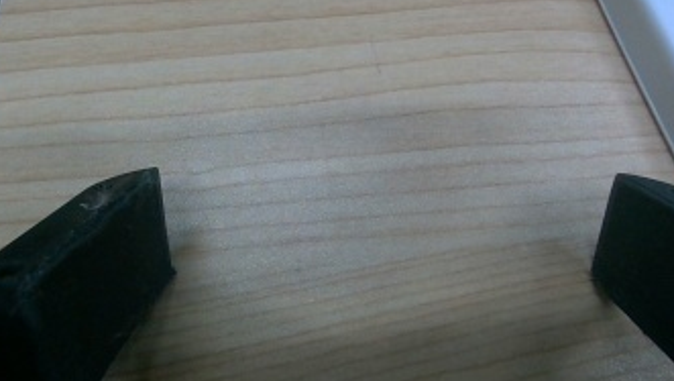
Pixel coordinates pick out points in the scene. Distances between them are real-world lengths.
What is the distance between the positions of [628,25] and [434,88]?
57mm

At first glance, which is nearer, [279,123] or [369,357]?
[369,357]

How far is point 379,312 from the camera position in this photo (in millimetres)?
94

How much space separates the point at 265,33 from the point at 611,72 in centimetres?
9.5

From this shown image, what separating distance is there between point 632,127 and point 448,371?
7.7 centimetres

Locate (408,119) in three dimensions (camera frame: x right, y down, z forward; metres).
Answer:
(0.018, -0.018, 0.112)

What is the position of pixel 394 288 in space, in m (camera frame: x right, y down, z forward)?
(0.012, 0.021, 0.096)

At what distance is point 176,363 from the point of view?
90 millimetres

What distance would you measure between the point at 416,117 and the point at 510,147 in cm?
2.4

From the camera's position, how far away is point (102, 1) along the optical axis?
12.8 cm

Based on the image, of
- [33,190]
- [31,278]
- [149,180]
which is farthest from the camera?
[33,190]

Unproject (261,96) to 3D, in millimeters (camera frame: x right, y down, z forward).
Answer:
(-20, -24, 115)

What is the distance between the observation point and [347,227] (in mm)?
101

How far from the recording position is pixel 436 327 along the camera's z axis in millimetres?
93

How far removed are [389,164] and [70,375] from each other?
7.4cm

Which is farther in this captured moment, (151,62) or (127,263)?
(151,62)

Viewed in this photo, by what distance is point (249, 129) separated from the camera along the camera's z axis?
11.1 cm

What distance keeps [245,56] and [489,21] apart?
2.75 inches

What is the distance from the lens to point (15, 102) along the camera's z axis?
0.114 meters

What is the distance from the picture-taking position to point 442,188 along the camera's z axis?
0.105 m

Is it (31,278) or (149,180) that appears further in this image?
(149,180)

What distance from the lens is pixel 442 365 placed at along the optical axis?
9.0 centimetres

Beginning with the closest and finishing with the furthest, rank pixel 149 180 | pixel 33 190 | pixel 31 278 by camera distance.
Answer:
1. pixel 31 278
2. pixel 149 180
3. pixel 33 190
